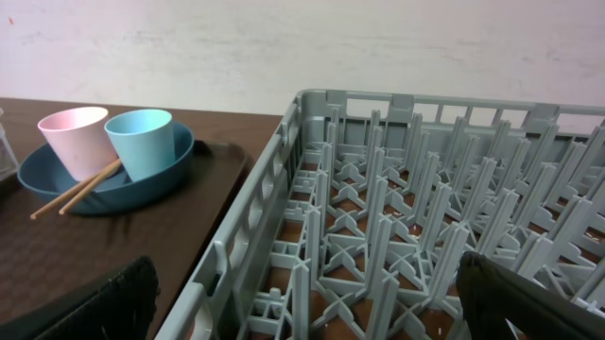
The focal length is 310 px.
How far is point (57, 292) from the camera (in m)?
0.270
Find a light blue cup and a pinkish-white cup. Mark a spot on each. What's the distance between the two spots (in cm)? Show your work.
Light blue cup: pixel (129, 135), depth: about 34.7 cm
Pinkish-white cup: pixel (72, 128), depth: about 35.6 cm
Offset in the image plane: about 7.3 cm
Depth offset = 35.6 - 34.7 = 0.9 cm
Distance = sqrt(offset in the image plane^2 + depth offset^2) = sqrt(7.3^2 + 0.9^2) = 7.4 cm
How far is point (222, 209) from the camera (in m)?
0.372
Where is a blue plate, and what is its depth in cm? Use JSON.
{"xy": [120, 195], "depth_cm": 33.4}
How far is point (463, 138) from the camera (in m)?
0.423
